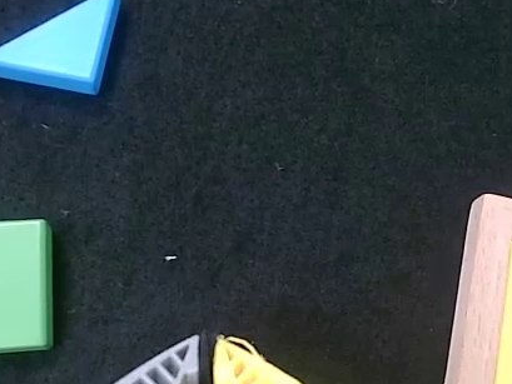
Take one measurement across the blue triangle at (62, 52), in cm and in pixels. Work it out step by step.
Actual size: about 2.5 cm
Endpoints: (46, 22), (85, 94)
Size in the image = sqrt((85 - 46)^2 + (94 - 22)^2) = 82 px
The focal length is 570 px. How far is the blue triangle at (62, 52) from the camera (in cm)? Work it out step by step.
Distance from the camera = focal length * actual size / size in the image = 570 * 2.5 / 82 = 17.4 cm
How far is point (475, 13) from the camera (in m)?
0.190
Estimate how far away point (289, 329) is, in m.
0.162
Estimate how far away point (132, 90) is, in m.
0.176
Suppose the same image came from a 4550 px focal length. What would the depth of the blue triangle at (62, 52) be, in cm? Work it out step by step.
Distance from the camera = focal length * actual size / size in the image = 4550 * 2.5 / 82 = 138.7 cm
